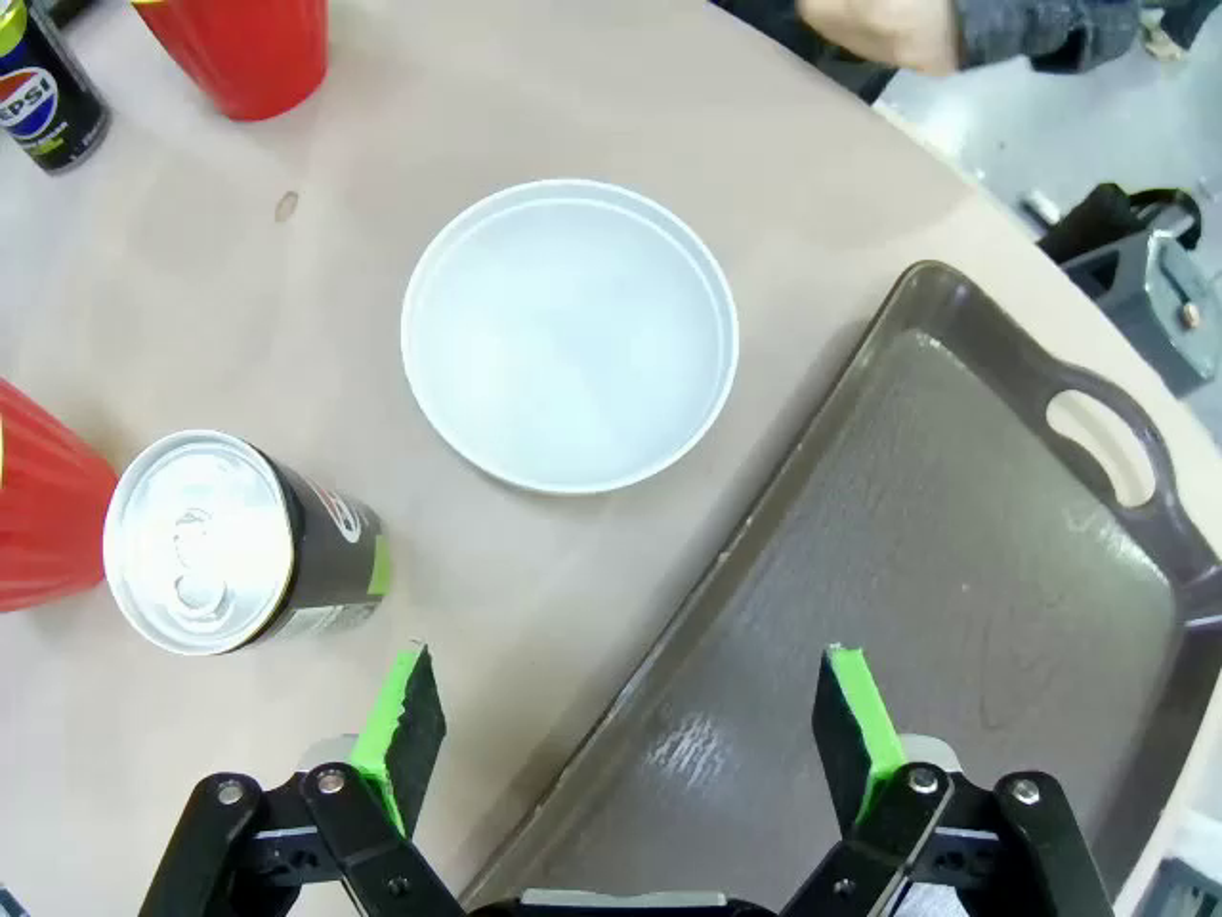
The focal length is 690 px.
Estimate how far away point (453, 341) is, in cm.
26.4
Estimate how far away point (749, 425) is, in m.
0.279
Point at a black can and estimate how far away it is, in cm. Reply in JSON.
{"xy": [220, 545], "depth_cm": 13.7}
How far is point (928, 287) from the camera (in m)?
0.279
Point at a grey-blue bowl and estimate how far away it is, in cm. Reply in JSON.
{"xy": [569, 335], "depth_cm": 27.6}
